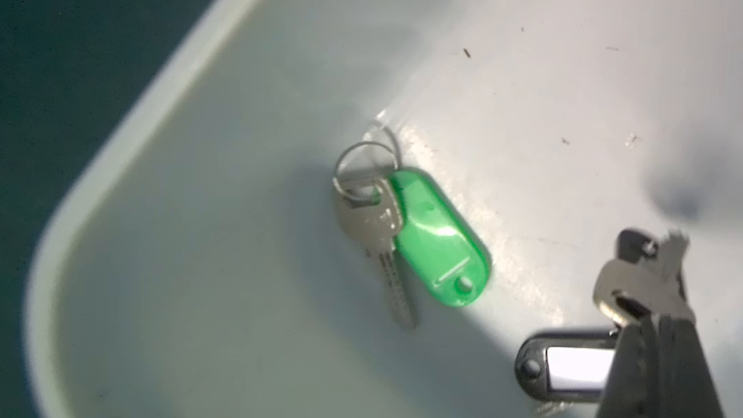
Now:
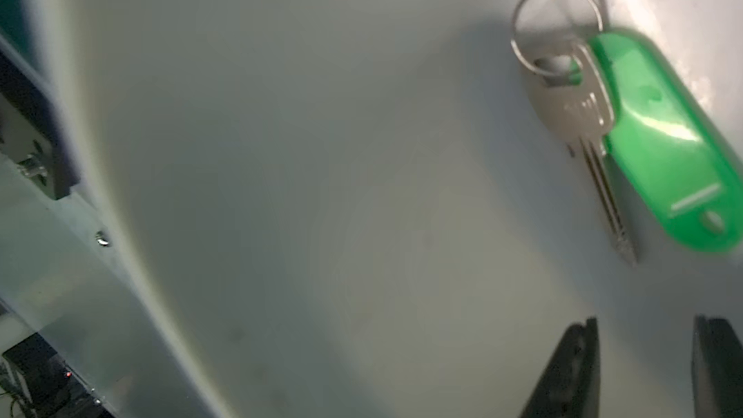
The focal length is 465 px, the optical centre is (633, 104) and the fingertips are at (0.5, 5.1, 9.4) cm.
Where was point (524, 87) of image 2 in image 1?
[334, 210]
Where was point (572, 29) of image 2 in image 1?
[376, 169]
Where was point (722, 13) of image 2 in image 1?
[469, 157]
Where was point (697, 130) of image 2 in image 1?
[455, 226]
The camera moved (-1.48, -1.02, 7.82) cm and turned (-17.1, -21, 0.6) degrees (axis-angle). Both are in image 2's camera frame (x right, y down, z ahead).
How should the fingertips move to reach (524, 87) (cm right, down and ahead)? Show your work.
Match in image 1: (334, 210)
Lens distortion: small, but non-square pixels can throw off triangulation
Estimated depth ≈ 10.4 cm
Right of the camera = (x - centre x) * depth / focal length = (524 - 633) * 10.4 / 465 = -2.4 cm
Down from the camera = (y - centre y) * depth / focal length = (87 - 104) * 10.4 / 465 = -0.4 cm
From the fingertips = (right, down, depth) - fingertips = (-2.4, -0.4, 10.4) - (0.5, 5.1, 9.4) = (-2.9, -5.5, 1.0) cm
Is that point where the fingertips would close? no
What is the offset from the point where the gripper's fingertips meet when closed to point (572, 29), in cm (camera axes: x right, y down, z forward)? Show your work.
Match in image 1: (376, 169)
Lens distortion: small, but non-square pixels can throw off triangulation
Estimated depth ≈ 9.4 cm
Right of the camera = (x - centre x) * depth / focal length = (572 - 633) * 9.4 / 465 = -1.2 cm
Down from the camera = (y - centre y) * depth / focal length = (29 - 104) * 9.4 / 465 = -1.5 cm
From the fingertips = (right, down, depth) - fingertips = (-1.2, -1.5, 9.4) - (0.5, 5.1, 9.4) = (-1.7, -6.6, 0.0) cm
Is that point where the fingertips would close? no
